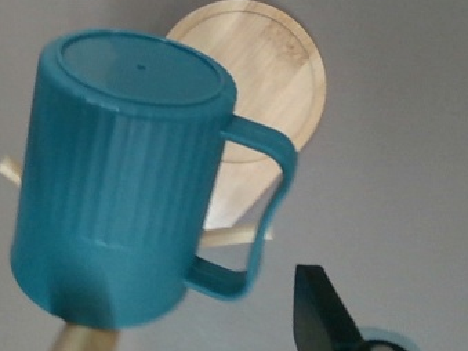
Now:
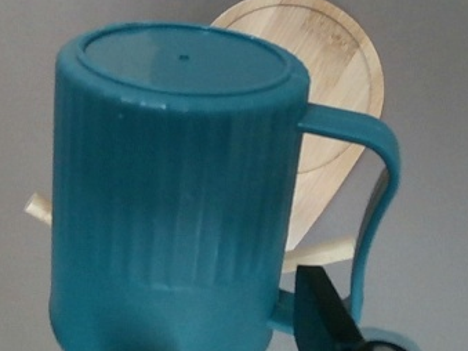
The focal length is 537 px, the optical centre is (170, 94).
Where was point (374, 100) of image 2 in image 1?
[315, 106]
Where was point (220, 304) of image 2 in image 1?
[145, 262]
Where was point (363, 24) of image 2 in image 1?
[316, 38]
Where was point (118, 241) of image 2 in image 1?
[71, 206]
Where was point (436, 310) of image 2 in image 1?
[345, 293]
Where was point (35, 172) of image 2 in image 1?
[6, 133]
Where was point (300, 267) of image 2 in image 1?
on the gripper
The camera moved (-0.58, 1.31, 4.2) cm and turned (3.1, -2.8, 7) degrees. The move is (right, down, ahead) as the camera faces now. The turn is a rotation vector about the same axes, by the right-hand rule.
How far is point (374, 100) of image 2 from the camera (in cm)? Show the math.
In image 1: (315, 106)
Lens distortion: small
With the camera's turn undone = (315, 106) rotated by (-3.1, 2.8, -7) degrees = (346, 116)
Shift in x = 346 - 374 = -28 px
Pixels from centre = 346 - 170 = 176 px
Depth = (focal length · move right - pixels from centre · move ahead) / shift = (537 · (-0.58) - 176 · 4.2) / (-28) = (-311.46 - 739.2) / (-28) = -1050.66 / (-28) = 37.5 cm
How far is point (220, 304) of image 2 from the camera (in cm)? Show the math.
In image 1: (145, 262)
Lens distortion: small
With the camera's turn undone = (145, 262) rotated by (-3.1, 2.8, -7) degrees = (194, 295)
Shift in x = 194 - 220 = -26 px
Pixels from centre = 194 - 170 = 24 px
Depth = (focal length · move right - pixels from centre · move ahead) / shift = (537 · (-0.58) - 24 · 4.2) / (-26) = (-311.46 - 100.8) / (-26) = -412.26 / (-26) = 15.9 cm
